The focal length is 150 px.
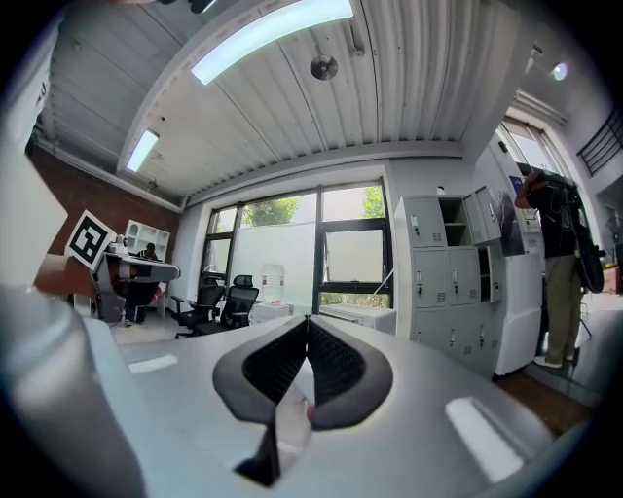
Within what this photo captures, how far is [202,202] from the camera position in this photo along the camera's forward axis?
9.316ft

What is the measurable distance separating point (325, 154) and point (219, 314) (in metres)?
3.010

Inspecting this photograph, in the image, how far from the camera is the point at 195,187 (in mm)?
2608

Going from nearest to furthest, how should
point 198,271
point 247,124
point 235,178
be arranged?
point 247,124 < point 235,178 < point 198,271

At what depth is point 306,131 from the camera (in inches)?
61.40

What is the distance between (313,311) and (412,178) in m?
2.011

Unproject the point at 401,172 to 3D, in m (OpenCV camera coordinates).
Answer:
(1.138, -0.871, 1.515)

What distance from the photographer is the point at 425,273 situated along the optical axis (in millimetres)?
881

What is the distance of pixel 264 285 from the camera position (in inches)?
59.84

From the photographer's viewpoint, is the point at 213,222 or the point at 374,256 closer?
the point at 374,256

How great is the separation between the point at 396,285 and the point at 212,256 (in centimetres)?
324.4

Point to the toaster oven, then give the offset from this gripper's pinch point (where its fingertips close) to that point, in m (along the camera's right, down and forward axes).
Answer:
(356, 317), offset (0.257, 0.321, 0.582)

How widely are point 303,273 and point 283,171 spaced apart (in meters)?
1.497

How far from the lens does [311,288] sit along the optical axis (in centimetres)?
192.8

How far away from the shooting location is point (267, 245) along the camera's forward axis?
233.3 cm

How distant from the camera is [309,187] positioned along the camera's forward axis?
2.217 metres

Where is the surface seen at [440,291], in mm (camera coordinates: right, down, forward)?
(938, 332, 811)

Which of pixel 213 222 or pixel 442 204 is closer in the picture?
pixel 442 204

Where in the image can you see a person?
[557, 260]
